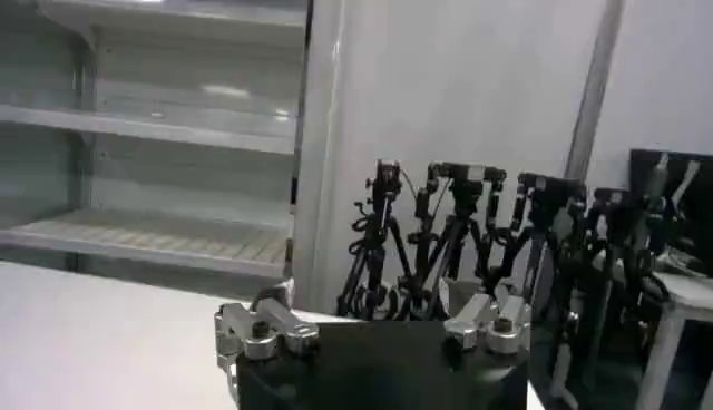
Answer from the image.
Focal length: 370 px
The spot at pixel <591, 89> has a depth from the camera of 150.7cm.
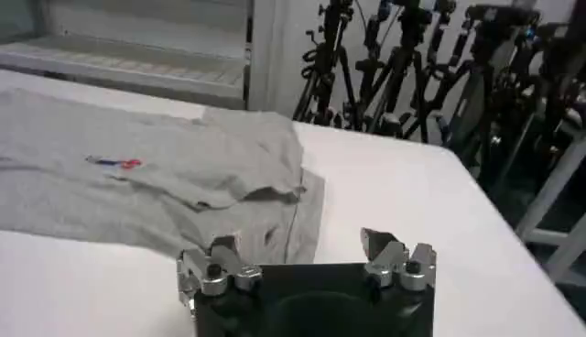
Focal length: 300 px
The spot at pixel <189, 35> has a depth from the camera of 127.7cm.
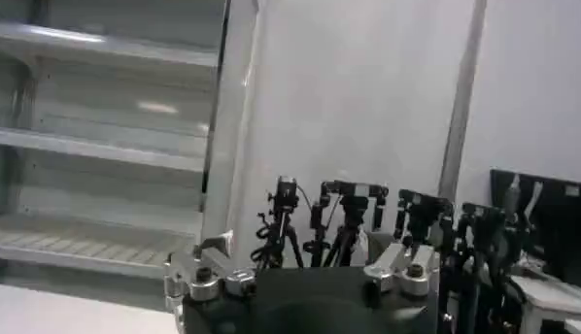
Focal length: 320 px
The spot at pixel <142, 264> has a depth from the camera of 104.1cm.
